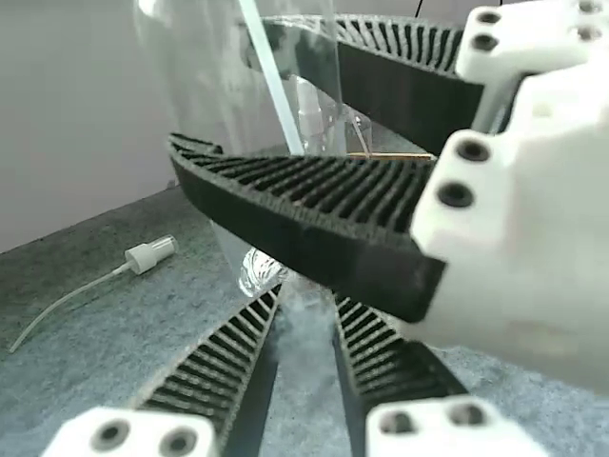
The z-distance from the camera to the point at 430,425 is 2.9 in.
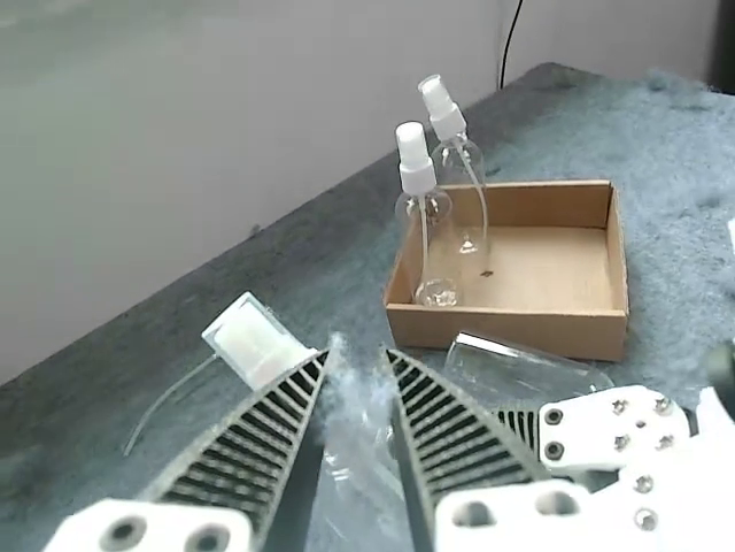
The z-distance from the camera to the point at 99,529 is 2.9 in.
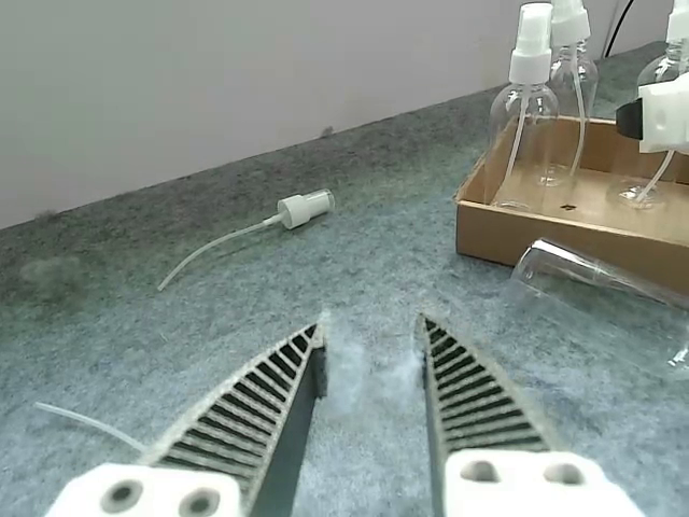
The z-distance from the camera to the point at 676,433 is 8.5 in.
